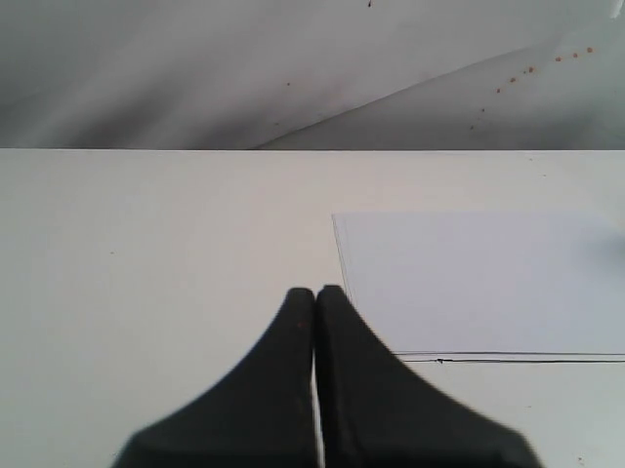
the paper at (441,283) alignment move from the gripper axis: right: 12.1 cm; down: 14.9 cm
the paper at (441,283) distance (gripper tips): 35.5 cm
